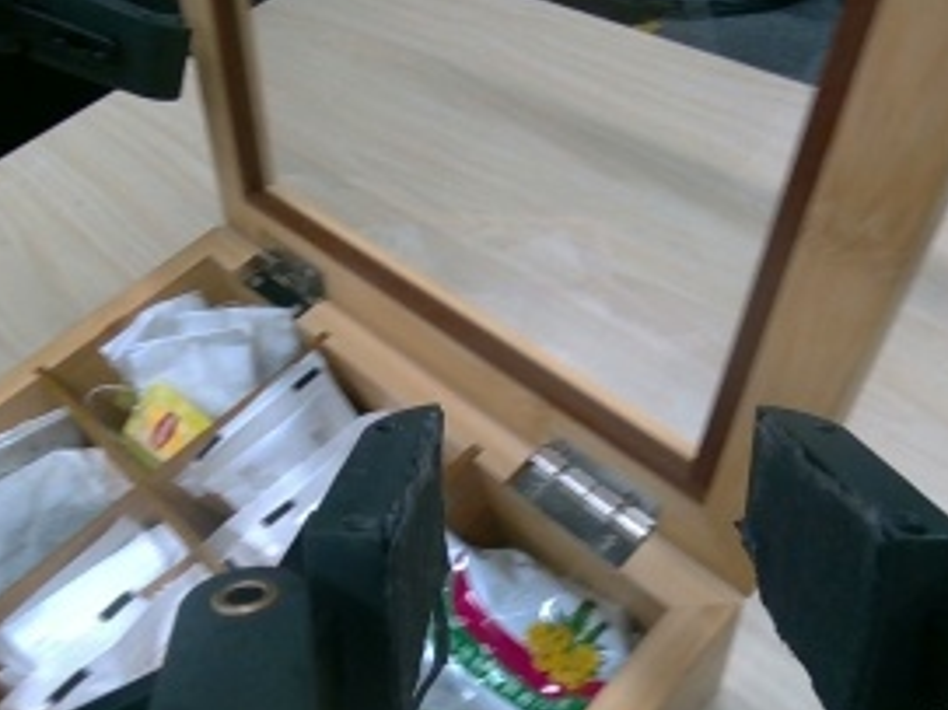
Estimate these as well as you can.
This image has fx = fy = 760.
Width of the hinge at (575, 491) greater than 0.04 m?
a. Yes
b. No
b
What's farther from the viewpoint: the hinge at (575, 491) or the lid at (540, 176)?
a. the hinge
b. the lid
b
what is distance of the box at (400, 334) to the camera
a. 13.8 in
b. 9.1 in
b
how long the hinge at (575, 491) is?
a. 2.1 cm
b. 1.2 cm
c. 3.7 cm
c
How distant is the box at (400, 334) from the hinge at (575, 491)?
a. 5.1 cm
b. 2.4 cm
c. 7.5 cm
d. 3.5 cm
c
